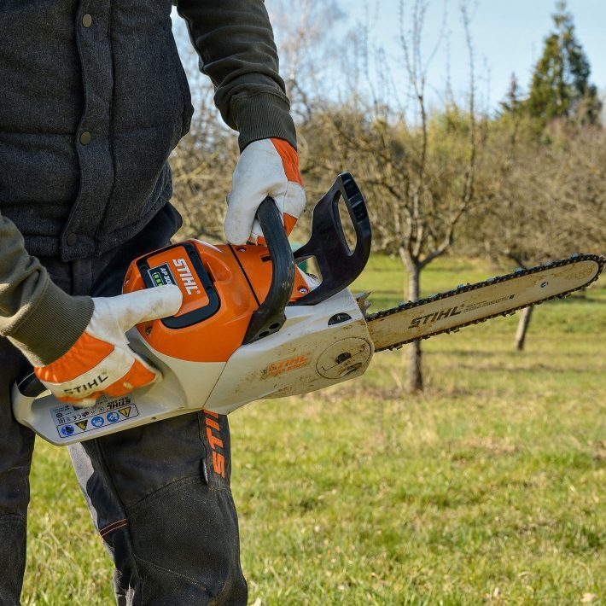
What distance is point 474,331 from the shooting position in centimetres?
2392

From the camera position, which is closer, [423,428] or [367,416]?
[423,428]

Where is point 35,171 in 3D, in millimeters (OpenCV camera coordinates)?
(-541, -267, 1462)

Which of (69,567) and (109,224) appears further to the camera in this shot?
(69,567)

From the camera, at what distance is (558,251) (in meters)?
19.5

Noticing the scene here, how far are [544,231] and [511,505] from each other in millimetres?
17307

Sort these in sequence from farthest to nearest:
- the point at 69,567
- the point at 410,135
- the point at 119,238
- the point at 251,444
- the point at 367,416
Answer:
the point at 410,135 > the point at 367,416 > the point at 251,444 > the point at 69,567 > the point at 119,238

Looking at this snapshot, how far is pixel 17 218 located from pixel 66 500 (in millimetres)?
2824

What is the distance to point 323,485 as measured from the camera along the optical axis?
4.50 m

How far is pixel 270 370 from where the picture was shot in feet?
5.32

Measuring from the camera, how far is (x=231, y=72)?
1788 mm

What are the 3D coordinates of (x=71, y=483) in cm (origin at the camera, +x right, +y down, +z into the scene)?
(-137, 106, 426)

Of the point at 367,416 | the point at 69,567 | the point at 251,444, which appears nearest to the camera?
the point at 69,567

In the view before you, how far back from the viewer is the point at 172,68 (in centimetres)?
167

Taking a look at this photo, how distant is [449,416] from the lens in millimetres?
7809

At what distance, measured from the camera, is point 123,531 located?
1.56m

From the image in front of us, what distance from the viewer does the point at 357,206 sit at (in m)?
1.63

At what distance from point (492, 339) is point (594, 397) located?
36.1 feet

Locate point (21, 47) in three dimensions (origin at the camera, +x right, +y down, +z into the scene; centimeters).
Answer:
(-55, -50, 141)

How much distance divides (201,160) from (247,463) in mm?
8719

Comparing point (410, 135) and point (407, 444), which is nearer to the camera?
point (407, 444)

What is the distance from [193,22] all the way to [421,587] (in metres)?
2.09

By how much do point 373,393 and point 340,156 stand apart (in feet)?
11.4
